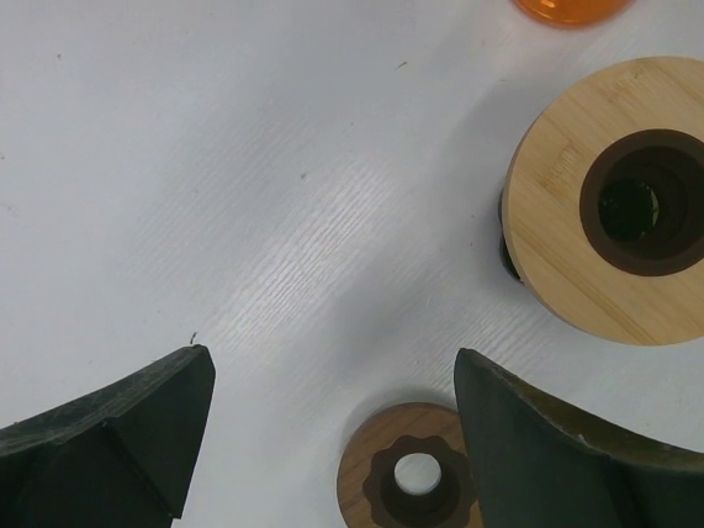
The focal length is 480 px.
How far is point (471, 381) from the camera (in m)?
0.125
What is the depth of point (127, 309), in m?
0.317
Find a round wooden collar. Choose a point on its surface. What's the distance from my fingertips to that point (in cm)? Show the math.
Where the fingertips would meet: pixel (330, 353), depth ≈ 15.0 cm
Round wooden collar: pixel (649, 122), depth ≈ 19.7 cm
Forward = object depth - fingertip depth = 19.7 - 15.0 = 4.7 cm
Right of the fingertips ≈ 13.0 cm
Down from the fingertips ≈ -9.0 cm
Distance = sqrt(forward^2 + right^2 + down^2) = sqrt(4.7^2 + 13.0^2 + (-9.0)^2) = 16.5 cm
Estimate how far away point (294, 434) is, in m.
0.315
